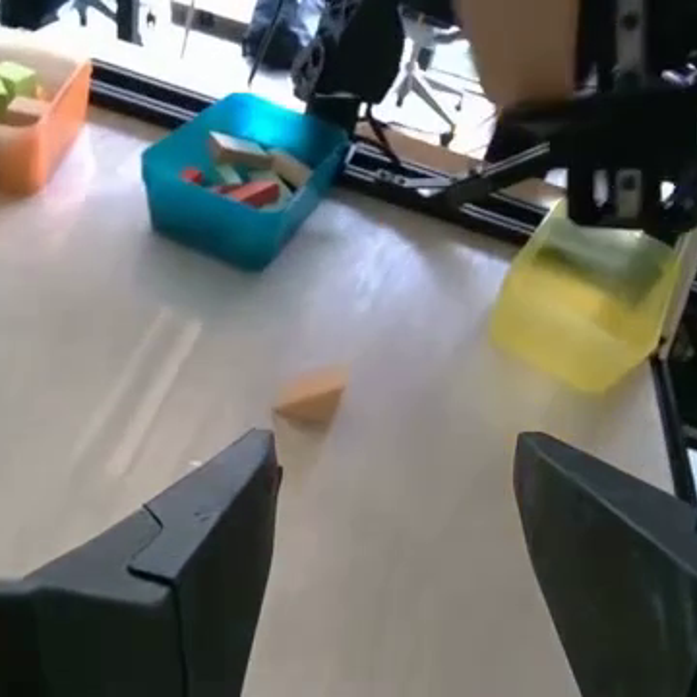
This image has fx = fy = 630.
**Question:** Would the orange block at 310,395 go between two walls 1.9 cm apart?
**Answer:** nope

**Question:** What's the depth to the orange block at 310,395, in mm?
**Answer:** 431 mm

